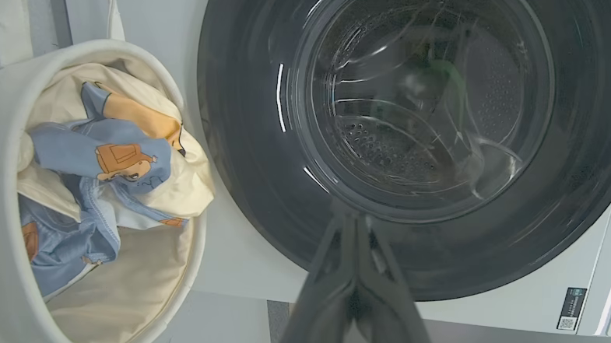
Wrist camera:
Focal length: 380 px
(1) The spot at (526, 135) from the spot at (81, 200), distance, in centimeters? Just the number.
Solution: 45.4
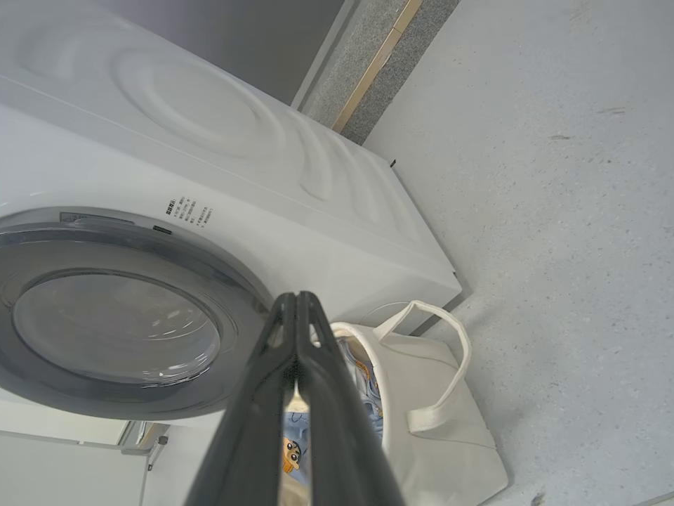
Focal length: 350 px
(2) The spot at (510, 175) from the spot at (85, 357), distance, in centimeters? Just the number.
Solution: 80.0
